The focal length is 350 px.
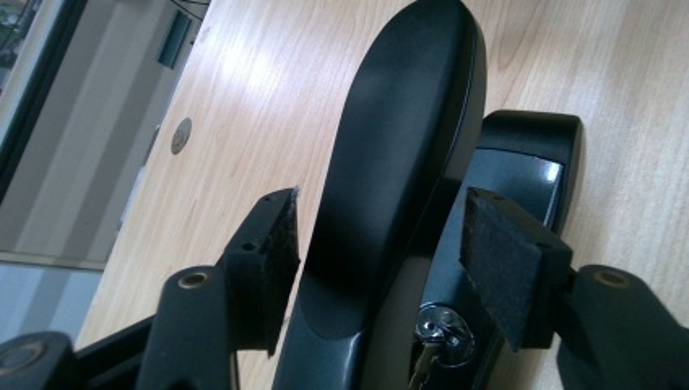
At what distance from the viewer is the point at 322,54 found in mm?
291

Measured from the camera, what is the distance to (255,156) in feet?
1.032

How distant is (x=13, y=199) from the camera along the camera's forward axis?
1.107 metres

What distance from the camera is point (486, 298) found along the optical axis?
0.295ft

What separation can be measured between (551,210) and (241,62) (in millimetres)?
350

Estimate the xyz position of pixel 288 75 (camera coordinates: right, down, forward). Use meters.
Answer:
(-0.051, -0.107, 0.317)

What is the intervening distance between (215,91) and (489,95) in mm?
327

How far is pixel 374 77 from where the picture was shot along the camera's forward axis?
9.9cm

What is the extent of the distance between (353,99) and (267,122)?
0.231 m

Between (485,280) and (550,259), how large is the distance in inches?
1.01

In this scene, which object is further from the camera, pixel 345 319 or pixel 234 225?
pixel 234 225

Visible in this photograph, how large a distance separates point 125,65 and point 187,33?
0.902 ft

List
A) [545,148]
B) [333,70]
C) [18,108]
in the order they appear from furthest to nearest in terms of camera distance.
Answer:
[18,108]
[333,70]
[545,148]

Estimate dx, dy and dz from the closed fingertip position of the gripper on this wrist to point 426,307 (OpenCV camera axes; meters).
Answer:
(0.027, 0.044, 0.046)

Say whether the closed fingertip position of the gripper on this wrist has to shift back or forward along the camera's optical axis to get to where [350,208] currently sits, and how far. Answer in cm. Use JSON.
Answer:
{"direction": "back", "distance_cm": 1.8}

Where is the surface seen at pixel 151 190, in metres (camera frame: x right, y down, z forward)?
(-0.250, -0.005, 0.454)

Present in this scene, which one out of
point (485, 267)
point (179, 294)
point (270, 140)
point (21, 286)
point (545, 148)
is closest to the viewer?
point (179, 294)

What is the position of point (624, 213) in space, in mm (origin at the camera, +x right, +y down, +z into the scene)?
(108, 7, 135)

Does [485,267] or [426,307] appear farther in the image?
[426,307]

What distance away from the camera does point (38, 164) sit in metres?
1.137

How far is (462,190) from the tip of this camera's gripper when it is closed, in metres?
0.069

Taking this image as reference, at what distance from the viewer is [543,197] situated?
142 millimetres

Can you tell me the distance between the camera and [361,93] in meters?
0.100

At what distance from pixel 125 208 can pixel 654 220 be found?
160.1cm

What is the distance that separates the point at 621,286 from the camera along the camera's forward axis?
0.062 metres

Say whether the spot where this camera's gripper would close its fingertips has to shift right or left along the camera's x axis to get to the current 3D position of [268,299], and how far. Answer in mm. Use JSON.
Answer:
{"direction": "left", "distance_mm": 26}

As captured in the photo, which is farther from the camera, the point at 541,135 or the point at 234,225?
the point at 234,225
